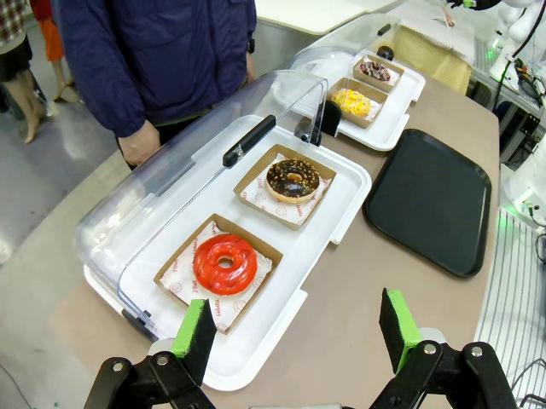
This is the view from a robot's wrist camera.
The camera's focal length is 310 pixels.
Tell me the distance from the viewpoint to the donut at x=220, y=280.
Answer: 0.405 meters.
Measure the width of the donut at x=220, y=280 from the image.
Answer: 0.089 meters.
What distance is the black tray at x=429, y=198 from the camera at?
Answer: 0.585 meters.
